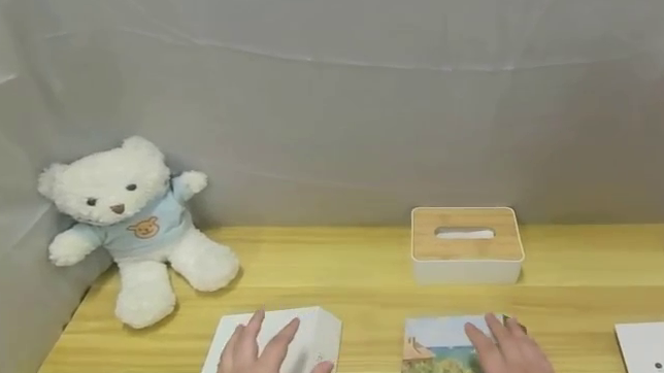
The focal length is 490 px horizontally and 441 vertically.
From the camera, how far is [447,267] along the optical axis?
2.374ft

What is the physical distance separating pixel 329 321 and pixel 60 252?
1.219 ft

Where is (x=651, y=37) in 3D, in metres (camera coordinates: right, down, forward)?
(0.352, -0.181, 0.485)

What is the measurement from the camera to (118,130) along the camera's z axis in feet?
2.35

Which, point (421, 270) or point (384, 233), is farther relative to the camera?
point (384, 233)

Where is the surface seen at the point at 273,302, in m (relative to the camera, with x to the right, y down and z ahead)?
(-0.081, 0.186, 0.757)

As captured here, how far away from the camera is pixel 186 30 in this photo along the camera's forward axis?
589 millimetres

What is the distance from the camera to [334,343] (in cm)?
67.0

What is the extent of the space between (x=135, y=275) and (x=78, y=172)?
0.18 m

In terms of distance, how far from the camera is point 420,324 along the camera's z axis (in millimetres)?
674

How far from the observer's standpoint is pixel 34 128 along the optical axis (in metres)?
0.66

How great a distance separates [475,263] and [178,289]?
17.33 inches

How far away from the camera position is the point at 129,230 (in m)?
0.76

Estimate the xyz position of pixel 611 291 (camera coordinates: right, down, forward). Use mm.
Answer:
(411, 173, 684)

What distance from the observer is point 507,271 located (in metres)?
0.71

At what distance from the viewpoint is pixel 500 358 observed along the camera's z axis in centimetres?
51.3

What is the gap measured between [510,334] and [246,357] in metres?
0.29

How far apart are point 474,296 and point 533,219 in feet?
0.58

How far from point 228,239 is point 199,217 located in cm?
6.9
